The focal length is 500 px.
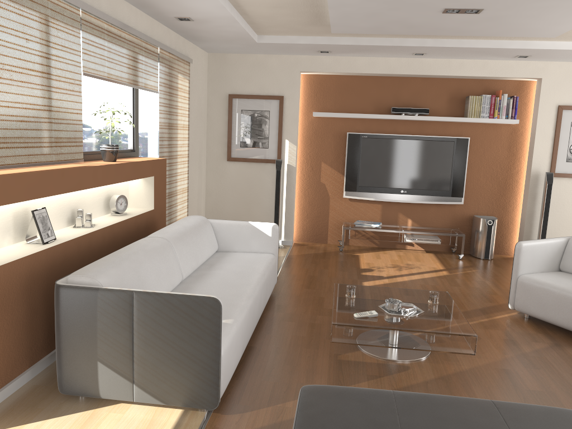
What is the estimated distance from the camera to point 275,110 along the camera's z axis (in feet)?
21.4

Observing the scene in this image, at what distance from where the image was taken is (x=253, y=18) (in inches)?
191

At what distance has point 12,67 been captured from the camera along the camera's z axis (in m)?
2.73

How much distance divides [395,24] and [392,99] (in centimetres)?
213

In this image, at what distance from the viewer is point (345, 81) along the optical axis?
6.62m

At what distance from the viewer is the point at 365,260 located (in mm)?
6126

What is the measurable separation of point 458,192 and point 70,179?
16.4ft

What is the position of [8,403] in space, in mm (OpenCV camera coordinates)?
(-1481, 1005, 2640)

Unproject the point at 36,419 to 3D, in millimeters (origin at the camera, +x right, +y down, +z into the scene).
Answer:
(-1262, 1036, 2500)

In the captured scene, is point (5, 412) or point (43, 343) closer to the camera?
point (5, 412)

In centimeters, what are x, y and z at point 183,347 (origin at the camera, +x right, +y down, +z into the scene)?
(-52, 68, 252)

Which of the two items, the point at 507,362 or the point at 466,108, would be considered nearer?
the point at 507,362

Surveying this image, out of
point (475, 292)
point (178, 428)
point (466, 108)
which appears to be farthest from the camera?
point (466, 108)

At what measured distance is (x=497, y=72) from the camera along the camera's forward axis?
6.15 metres

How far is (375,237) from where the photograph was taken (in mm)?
6671

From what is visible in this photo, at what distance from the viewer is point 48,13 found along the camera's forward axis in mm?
3023

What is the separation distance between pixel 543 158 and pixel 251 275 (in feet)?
14.5

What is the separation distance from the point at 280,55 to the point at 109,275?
4519mm

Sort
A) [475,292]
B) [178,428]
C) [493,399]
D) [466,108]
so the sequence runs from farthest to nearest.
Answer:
1. [466,108]
2. [475,292]
3. [493,399]
4. [178,428]

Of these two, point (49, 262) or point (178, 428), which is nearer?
point (178, 428)

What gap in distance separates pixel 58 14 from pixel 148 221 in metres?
1.99

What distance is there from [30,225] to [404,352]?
2.62 meters

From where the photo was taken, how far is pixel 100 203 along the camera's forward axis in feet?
13.7
